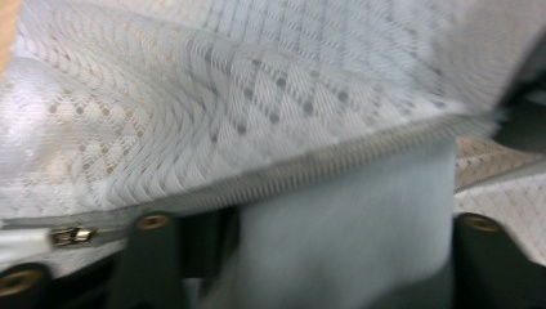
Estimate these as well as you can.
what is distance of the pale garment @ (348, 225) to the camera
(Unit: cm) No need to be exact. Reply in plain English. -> Looking through the camera, the pale garment @ (348, 225) is about 6 cm away.
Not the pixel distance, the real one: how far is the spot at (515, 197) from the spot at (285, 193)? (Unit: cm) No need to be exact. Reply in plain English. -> The straight-line distance between the spot at (515, 197) and the spot at (285, 193) is 13 cm.
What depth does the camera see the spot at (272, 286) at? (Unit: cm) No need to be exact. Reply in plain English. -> Measured from the camera, the spot at (272, 286) is 7 cm away.
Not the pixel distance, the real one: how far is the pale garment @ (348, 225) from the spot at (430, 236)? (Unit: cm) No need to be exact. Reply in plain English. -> The estimated distance from the spot at (430, 236) to the pale garment @ (348, 225) is 2 cm.
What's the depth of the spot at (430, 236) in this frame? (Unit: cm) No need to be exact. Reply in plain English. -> The spot at (430, 236) has a depth from the camera of 6 cm.
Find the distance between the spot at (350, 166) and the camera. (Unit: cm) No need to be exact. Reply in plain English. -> The spot at (350, 166) appears at a camera distance of 7 cm.
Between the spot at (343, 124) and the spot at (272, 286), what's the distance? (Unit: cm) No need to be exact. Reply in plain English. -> A straight line from the spot at (343, 124) to the spot at (272, 286) would be 4 cm long.
